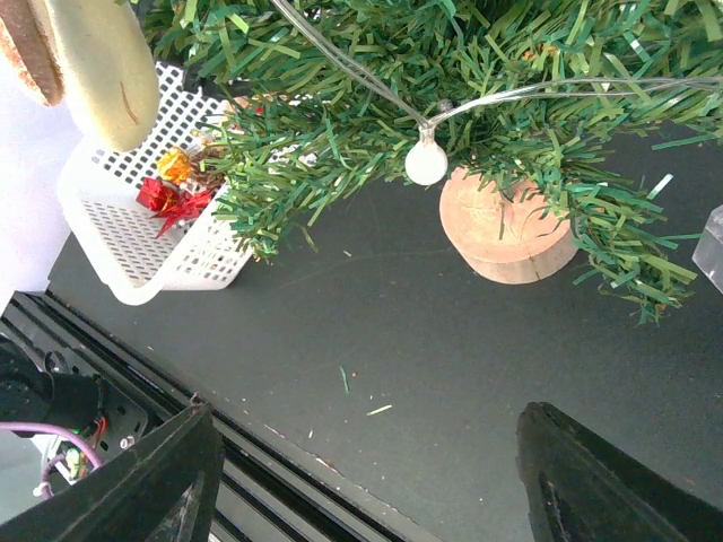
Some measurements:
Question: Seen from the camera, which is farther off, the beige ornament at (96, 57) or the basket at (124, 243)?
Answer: basket

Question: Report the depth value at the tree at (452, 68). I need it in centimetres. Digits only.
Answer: 16.5

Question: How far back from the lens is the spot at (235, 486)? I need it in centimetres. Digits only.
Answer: 38.7

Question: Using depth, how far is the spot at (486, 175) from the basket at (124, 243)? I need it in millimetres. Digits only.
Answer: 392

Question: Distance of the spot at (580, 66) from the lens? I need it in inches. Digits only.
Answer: 4.7

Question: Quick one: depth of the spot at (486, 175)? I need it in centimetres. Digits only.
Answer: 19.5

